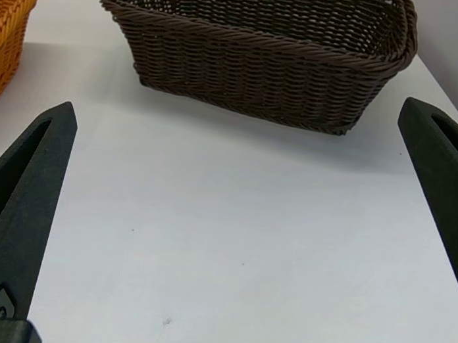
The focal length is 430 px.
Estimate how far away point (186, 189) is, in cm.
35.0
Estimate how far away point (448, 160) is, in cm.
9.8
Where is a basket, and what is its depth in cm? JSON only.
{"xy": [277, 42], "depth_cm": 34.4}
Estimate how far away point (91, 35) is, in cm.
55.6
